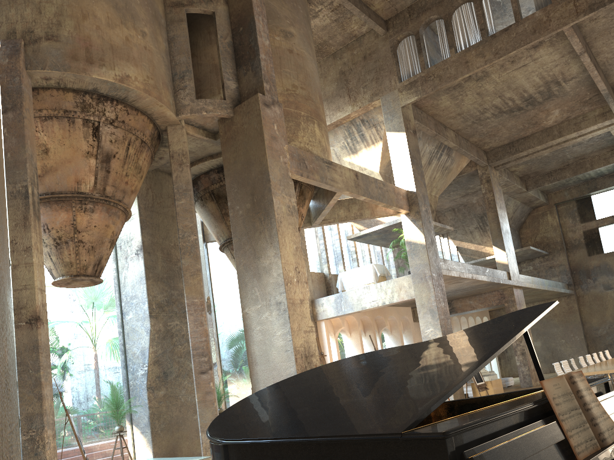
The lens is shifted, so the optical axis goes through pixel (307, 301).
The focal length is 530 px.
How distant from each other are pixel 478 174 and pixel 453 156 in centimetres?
175

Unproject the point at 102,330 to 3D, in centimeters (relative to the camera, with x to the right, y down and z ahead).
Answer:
(-1800, 256, 4631)

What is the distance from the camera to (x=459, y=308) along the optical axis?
2157 centimetres

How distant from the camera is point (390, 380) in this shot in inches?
69.2

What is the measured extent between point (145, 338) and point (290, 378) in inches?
354

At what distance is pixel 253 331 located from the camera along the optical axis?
9.13 meters

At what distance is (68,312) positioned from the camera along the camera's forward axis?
44218mm

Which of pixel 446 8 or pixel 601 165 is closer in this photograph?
pixel 446 8

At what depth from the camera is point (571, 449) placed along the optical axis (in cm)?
151

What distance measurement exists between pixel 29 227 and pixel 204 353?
3346mm

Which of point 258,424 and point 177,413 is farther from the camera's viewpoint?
point 177,413

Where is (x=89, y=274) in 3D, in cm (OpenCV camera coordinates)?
(-370, -45, 895)

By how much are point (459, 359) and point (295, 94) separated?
1126 centimetres

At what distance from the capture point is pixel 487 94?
1637 cm

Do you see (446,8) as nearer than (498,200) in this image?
Yes

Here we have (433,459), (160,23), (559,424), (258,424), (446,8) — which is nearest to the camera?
(433,459)

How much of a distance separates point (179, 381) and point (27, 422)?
4.74 m

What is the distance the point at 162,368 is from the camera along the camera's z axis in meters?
11.0

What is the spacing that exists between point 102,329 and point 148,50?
134 feet

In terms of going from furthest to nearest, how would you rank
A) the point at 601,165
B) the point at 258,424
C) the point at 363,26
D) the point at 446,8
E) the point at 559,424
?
the point at 601,165 → the point at 363,26 → the point at 446,8 → the point at 258,424 → the point at 559,424

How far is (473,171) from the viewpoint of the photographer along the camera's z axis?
70.2 feet

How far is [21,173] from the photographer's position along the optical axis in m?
7.16

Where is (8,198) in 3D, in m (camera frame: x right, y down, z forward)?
(-4.02, -1.38, 7.08)
